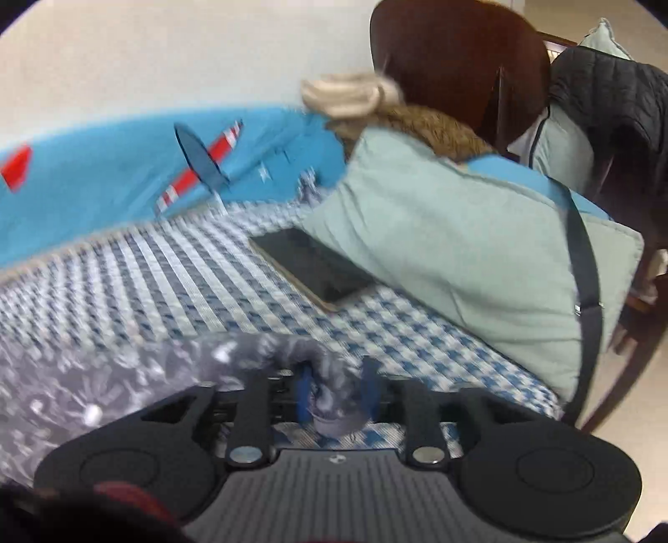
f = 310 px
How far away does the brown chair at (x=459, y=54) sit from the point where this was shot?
38.9 cm
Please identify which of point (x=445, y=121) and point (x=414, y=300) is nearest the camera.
point (x=414, y=300)
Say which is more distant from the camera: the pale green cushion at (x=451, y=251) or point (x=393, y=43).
point (x=393, y=43)
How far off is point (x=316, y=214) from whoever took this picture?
40.7 cm
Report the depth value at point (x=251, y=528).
3.7 cm
